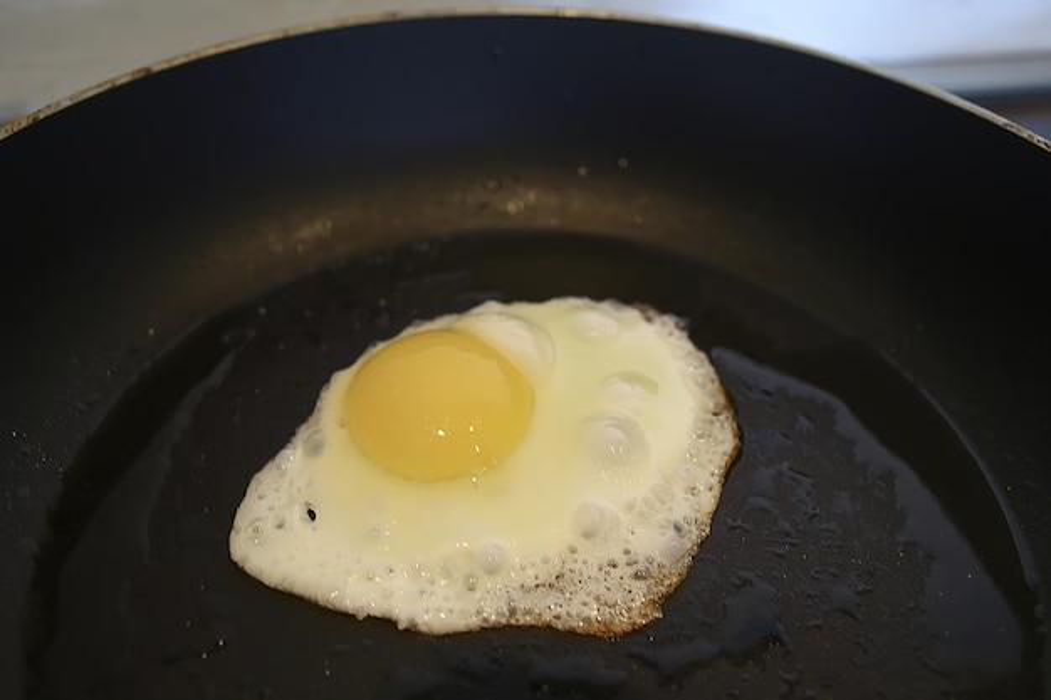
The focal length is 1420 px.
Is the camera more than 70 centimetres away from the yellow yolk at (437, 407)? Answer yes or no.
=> no
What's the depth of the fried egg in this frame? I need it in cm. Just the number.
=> 29.6
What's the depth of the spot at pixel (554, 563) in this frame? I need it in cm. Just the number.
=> 28.7
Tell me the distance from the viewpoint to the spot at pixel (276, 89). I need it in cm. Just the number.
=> 34.6
